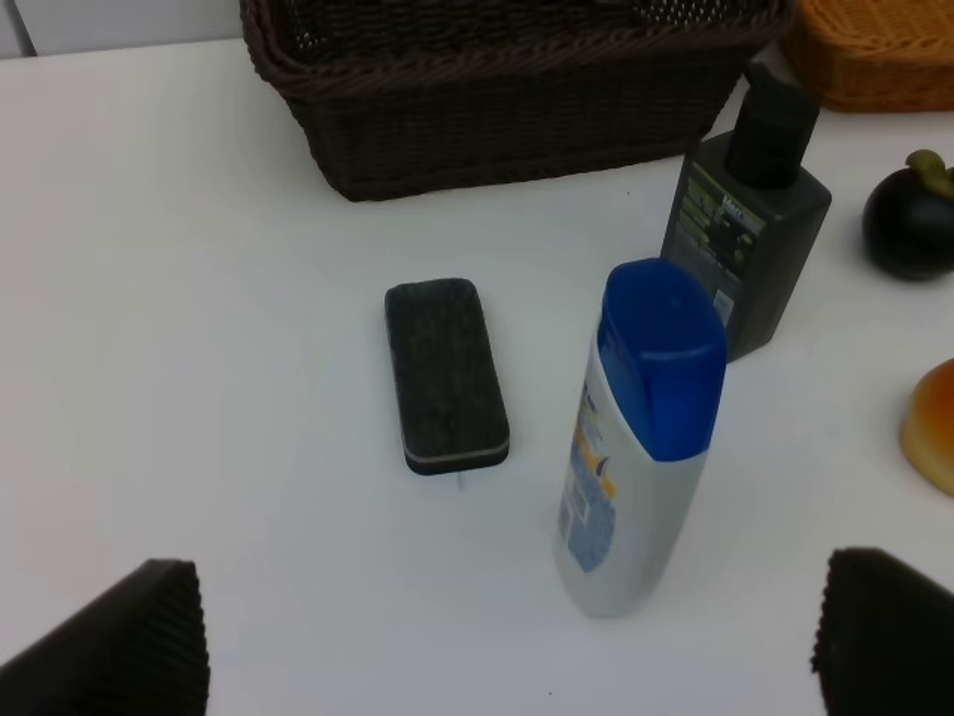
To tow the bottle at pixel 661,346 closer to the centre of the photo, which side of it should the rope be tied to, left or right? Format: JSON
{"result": "left"}
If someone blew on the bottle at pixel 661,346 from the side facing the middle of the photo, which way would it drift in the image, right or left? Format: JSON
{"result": "right"}
